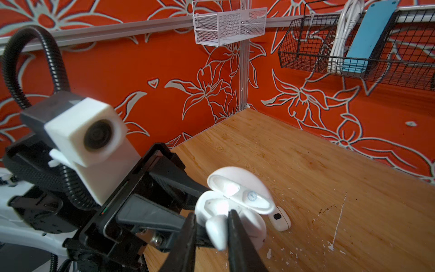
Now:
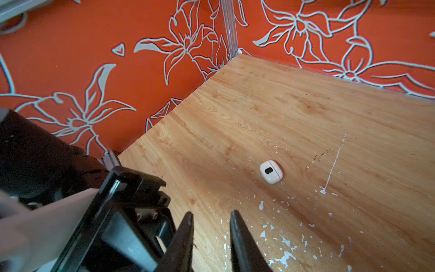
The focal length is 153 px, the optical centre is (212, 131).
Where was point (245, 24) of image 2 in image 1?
[256, 86]
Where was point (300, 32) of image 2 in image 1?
[302, 101]
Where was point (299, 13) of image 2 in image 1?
[302, 88]
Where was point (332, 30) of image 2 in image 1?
[328, 105]
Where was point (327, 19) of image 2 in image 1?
[325, 96]
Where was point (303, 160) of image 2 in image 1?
[308, 212]
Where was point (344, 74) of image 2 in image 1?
[339, 141]
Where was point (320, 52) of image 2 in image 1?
[318, 120]
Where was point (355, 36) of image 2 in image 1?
[347, 113]
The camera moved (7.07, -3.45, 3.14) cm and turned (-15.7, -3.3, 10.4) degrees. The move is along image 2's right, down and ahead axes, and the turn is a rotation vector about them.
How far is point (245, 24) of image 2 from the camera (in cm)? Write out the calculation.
In image 1: (256, 86)
Lens distortion: small, but non-square pixels can throw off triangulation
Estimated depth: about 68.7 cm
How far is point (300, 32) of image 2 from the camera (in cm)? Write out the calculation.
In image 1: (302, 101)
Lens distortion: small, but non-square pixels can throw off triangulation
Estimated depth: about 54.7 cm
